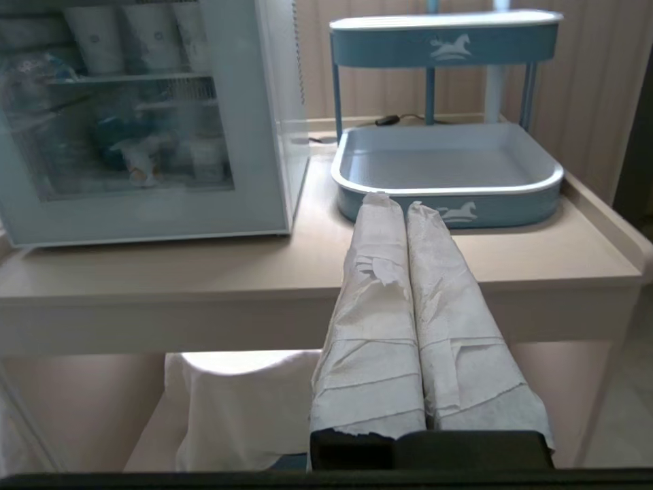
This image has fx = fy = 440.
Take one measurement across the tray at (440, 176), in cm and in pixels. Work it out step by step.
Actual size ≈ 32.8 cm
Edge pixels: (334, 180), (563, 173)
Apparent size = √((563 - 334)² + (180 - 173)²) = 229 px
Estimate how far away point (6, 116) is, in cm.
50.7
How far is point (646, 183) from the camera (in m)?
2.283
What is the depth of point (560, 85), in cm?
105.7
